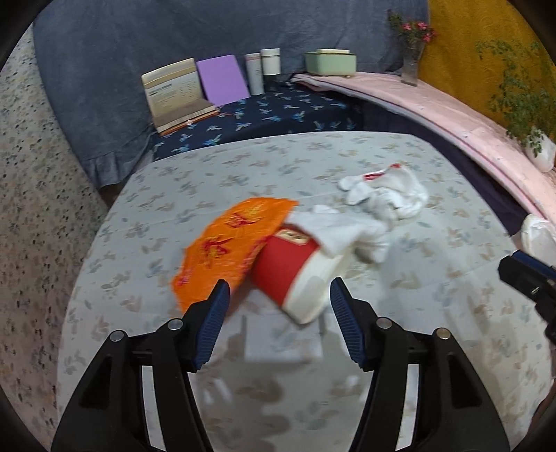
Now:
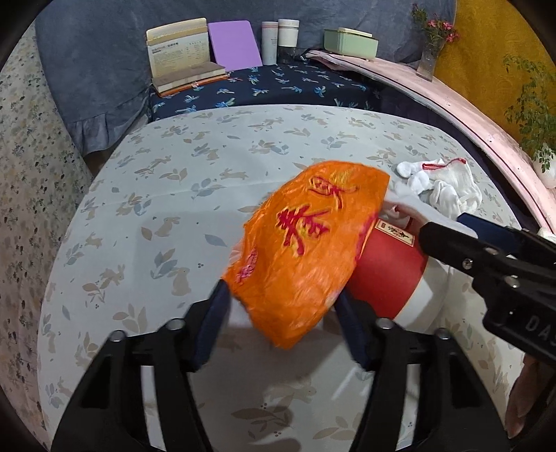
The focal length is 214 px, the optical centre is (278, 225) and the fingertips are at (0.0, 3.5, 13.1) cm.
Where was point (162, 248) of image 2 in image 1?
[154, 258]
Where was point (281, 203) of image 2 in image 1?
[208, 234]
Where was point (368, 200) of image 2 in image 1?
[264, 227]
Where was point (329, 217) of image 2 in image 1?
[231, 242]
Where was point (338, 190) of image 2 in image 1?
[245, 222]
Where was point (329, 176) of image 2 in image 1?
[244, 211]
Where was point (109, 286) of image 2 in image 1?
[120, 285]
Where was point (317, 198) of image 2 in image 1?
[229, 229]
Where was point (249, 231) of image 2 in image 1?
[189, 253]
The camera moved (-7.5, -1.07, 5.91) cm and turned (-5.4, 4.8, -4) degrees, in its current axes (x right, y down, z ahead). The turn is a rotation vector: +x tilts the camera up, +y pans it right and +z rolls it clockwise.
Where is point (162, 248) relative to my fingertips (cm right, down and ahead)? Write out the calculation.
Same point in image 1: (154, 258)
Lens distortion: too large to triangulate
Estimated depth ≈ 15.4 cm
Right of the camera ≈ -9.3 cm
Down from the camera ≈ 1.8 cm
From the fingertips = (right, down, depth) - fingertips = (-9.3, 1.8, 15.4) - (0.0, 3.5, 13.1) = (-9.3, -1.7, 2.3) cm
Between the fingers? no
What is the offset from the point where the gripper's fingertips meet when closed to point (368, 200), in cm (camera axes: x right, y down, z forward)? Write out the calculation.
Same point in image 1: (264, 227)
Lens distortion: small
Corrected for the turn = (264, 227) rotated by (5.4, -4.8, 4) degrees = (246, 205)
Disparity in x = 246 - 368 = -122 px
Pixels from centre = 246 - 278 = -32 px
Depth = (focal length * move right - pixels from centre * move ahead) / disparity = (214 * (-7.5) - (-32) * 5.91) / (-122) = (-1605 - (-189.12)) / (-122) = -1415.88 / (-122) = 11.6 cm
Right of the camera ≈ 5.2 cm
Down from the camera ≈ -1.5 cm
From the fingertips = (right, down, depth) - fingertips = (5.2, -1.5, 11.6) - (0.0, 3.5, 13.1) = (5.2, -5.0, -1.5) cm
Between the fingers? no
